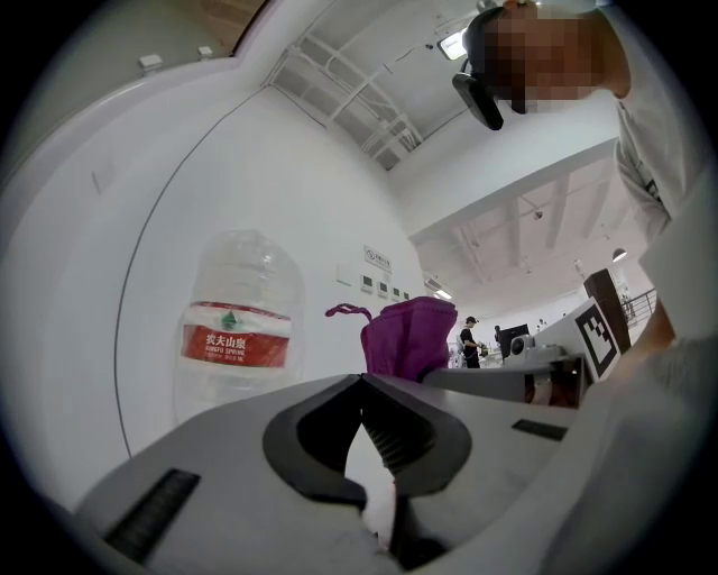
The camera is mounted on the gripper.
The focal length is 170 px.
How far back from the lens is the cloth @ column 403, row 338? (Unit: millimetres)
The distance from the camera to the cloth @ column 403, row 338 is 122 mm.
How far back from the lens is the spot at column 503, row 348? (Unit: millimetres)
The distance from the camera to the spot at column 503, row 348 is 1765 mm.
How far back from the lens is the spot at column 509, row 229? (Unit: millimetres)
The distance from the camera to the spot at column 509, row 229 is 2975 mm.
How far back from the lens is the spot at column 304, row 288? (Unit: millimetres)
The distance from the camera to the spot at column 304, row 288 is 647 mm.
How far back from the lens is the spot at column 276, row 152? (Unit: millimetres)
The distance from the camera to the spot at column 276, row 152 is 749 mm.
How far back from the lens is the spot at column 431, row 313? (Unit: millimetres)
The distance from the camera to the spot at column 431, row 313 is 118 mm.
